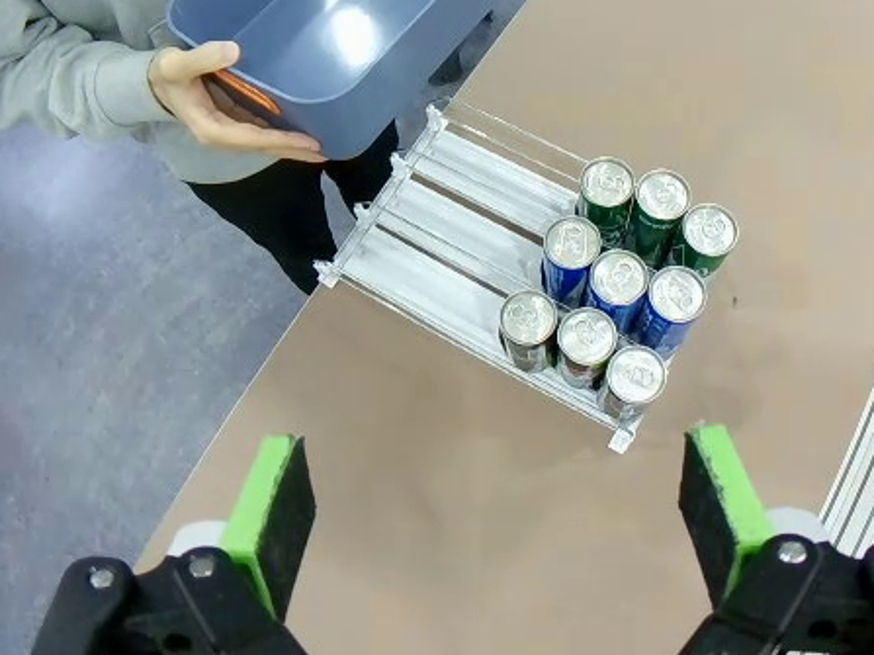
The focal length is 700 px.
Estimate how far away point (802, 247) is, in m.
0.755
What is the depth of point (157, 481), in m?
1.533
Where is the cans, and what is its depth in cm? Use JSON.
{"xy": [618, 284], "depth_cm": 60.2}
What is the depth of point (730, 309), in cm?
73.2
